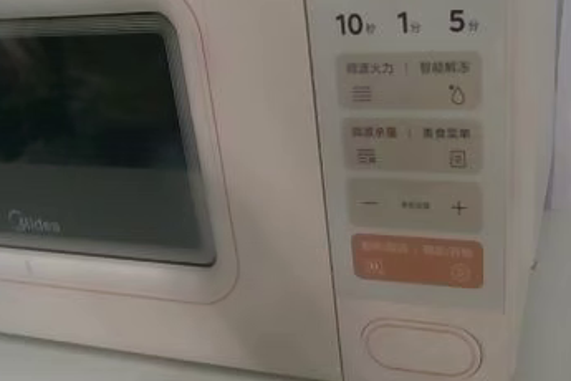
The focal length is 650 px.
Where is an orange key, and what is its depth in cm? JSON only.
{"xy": [417, 264], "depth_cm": 28.8}
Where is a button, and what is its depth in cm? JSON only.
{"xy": [421, 347], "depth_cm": 30.5}
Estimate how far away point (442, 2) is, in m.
0.242
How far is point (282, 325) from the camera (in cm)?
32.6
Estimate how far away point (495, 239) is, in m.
0.273
